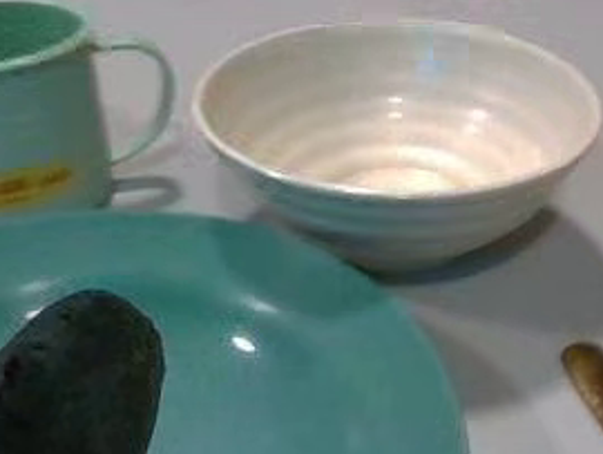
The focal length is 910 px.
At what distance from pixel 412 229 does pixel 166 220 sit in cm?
9.2

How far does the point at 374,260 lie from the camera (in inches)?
12.98

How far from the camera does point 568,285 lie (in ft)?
1.114

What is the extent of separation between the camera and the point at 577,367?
0.296 metres

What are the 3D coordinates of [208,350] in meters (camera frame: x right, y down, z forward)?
(-0.031, 0.042, 0.307)

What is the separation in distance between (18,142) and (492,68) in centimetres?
19.7

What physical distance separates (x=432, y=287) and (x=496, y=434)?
0.080m

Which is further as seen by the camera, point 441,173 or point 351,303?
point 441,173

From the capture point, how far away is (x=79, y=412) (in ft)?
0.269

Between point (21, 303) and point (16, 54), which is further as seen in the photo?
point (16, 54)

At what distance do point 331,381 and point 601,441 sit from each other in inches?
3.39

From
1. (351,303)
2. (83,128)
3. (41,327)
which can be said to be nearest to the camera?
(41,327)

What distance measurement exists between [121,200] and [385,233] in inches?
5.99

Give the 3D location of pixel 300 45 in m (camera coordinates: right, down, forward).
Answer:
(0.000, -0.078, 0.400)

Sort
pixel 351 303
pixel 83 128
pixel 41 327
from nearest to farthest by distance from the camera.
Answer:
pixel 41 327
pixel 351 303
pixel 83 128

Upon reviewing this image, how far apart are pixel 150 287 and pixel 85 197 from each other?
0.273 ft

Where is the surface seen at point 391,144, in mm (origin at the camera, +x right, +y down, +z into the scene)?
(40, -36, 402)

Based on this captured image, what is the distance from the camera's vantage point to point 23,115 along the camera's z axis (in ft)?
1.167

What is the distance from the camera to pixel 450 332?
0.317 m

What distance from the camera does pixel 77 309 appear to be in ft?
0.291

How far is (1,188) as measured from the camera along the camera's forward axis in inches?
14.58

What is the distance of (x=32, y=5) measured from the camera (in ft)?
1.312

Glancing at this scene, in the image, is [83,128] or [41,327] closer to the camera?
[41,327]
